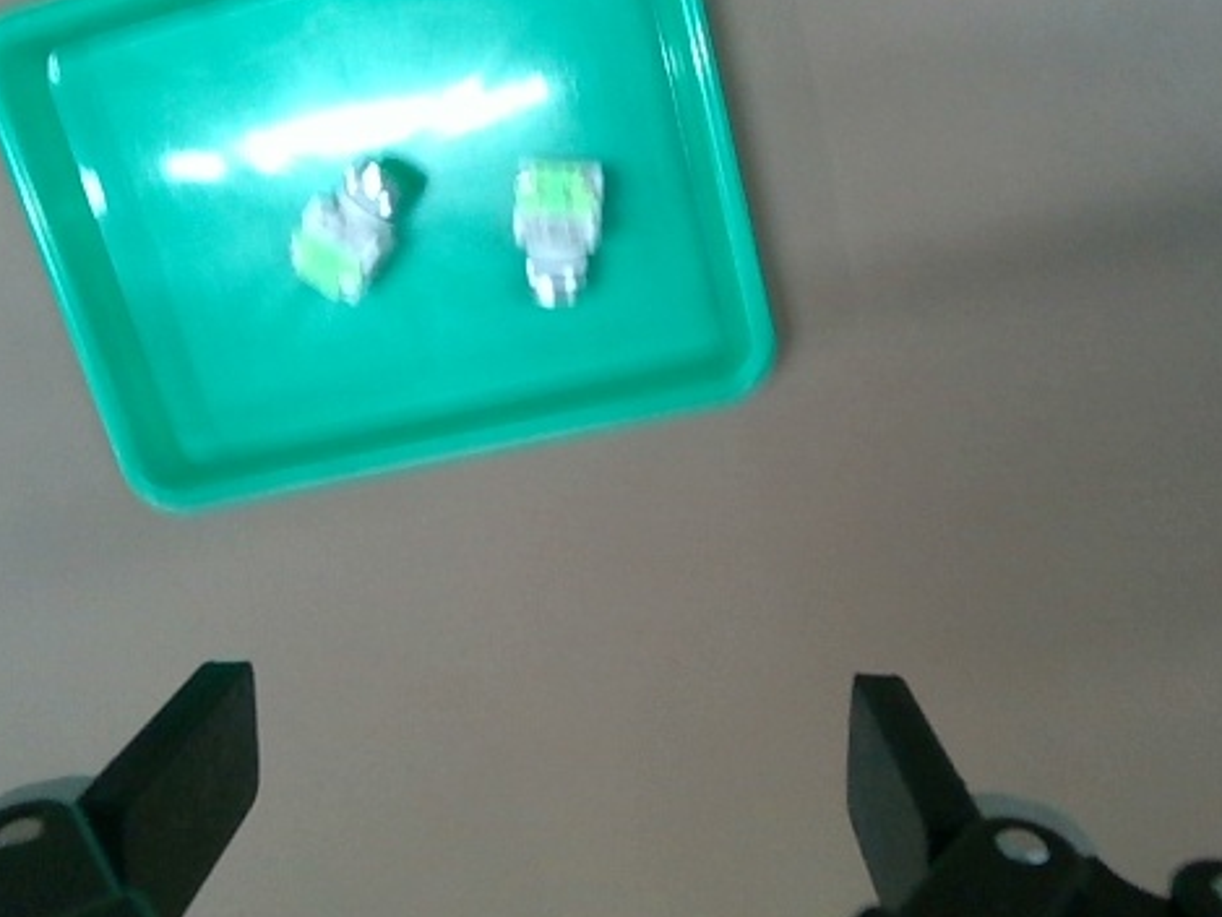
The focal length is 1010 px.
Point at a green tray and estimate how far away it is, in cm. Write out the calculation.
Location: (485, 19)
Opposite edges: (44, 254), (723, 103)
Size in the image = √((723 − 44)² + (254 − 103)²) = 696 px
True size ≈ 33.5 cm
Distance from the camera = focal length × true size ÷ size in the image = 1010 × 33.5 ÷ 696 = 48.6 cm
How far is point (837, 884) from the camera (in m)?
0.563
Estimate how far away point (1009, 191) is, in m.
0.460
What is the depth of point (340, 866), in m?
0.592
